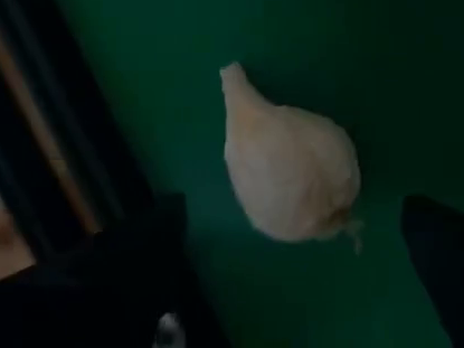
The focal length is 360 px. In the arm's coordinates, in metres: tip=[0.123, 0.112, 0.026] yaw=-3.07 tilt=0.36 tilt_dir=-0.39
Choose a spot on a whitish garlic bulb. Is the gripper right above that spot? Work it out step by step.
Whitish garlic bulb: pixel (292, 169)
Going straight down, the gripper lands at: (311, 196)
Offset right in the image ≈ -0.006 m
Offset up in the image ≈ 0.009 m
Image right, in the arm's axes = (cos(yaw), sin(yaw)) = (cos(-3.07), sin(-3.07)) = (-0.997, -0.072)
Image up, in the arm's axes = (-sin(yaw), cos(yaw)) = (0.072, -0.997)
Move = offset right · image right + offset up · image up = -0.006 · (-0.997, -0.072) + 0.009 · (0.072, -0.997) = (0.007, -0.009) m
Goal = tip + move = (0.123, 0.112) + (0.007, -0.009) = (0.130, 0.103) m
Length of the move = √(0.007² + (-0.009)²) = 0.011 m
Lined up (within 0.02 m)? 0.011 < 0.02, so yes
